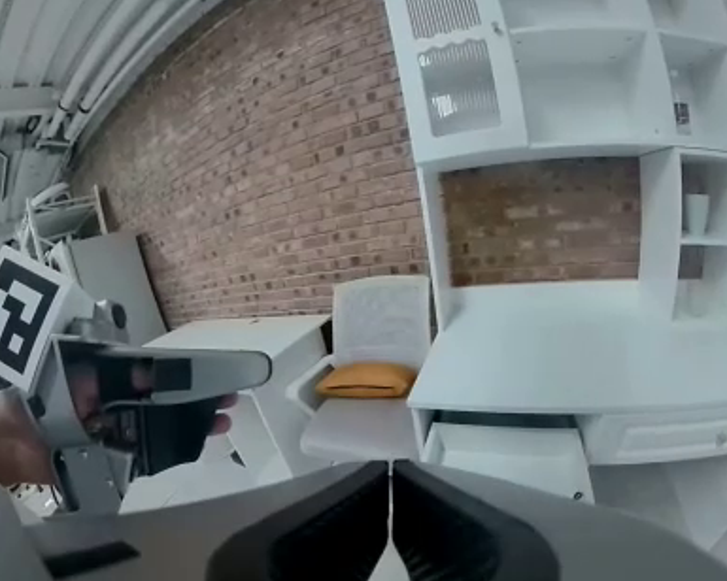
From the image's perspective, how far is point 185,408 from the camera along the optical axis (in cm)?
17.7

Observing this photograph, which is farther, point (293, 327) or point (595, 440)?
point (293, 327)

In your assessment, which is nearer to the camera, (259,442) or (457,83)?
(457,83)

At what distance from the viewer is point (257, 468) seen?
121.0 cm

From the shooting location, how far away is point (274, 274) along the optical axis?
147.6cm

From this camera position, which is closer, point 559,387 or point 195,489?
point 559,387

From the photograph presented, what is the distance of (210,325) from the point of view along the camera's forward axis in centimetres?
165.9

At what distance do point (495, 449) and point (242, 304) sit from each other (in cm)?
151.2

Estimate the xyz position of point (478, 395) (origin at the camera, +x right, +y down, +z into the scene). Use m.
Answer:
(0.234, 0.212, 0.529)

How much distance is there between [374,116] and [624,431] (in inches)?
49.44

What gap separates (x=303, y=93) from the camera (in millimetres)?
1138

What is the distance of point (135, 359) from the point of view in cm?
13.6

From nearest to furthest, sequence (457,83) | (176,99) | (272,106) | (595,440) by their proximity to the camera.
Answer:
(595,440) → (457,83) → (272,106) → (176,99)

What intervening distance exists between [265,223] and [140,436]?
137.1 centimetres

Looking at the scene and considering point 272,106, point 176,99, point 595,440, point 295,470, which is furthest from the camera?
point 176,99

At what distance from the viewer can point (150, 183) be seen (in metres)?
1.71

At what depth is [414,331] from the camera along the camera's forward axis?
1.12m

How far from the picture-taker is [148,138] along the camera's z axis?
5.270 feet

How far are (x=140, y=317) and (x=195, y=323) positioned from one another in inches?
19.36

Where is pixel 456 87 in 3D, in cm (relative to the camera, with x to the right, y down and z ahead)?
(23.9, -56.0, 68.2)

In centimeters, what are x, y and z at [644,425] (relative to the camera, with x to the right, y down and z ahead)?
(53.5, 24.6, 36.1)

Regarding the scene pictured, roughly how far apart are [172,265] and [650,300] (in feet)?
8.29

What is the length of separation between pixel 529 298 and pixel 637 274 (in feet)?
1.49
